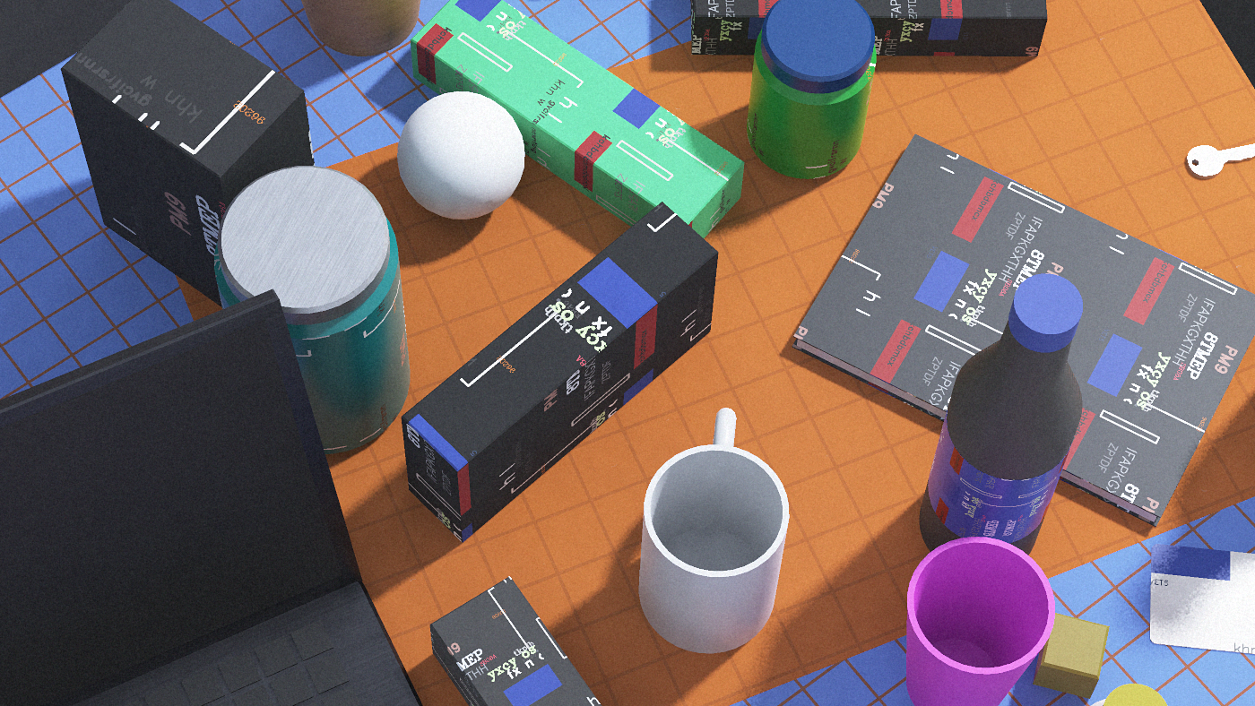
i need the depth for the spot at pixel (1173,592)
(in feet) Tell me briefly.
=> 4.7 feet from the camera.
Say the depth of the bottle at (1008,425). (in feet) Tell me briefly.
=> 4.2 feet or so.
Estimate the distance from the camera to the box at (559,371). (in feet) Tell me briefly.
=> Depth: 4.5 feet.
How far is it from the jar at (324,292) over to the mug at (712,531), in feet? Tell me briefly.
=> 0.8 feet
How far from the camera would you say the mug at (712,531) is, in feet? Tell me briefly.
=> 4.7 feet, roughly.
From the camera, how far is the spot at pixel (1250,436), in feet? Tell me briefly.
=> Estimated at 4.8 feet.
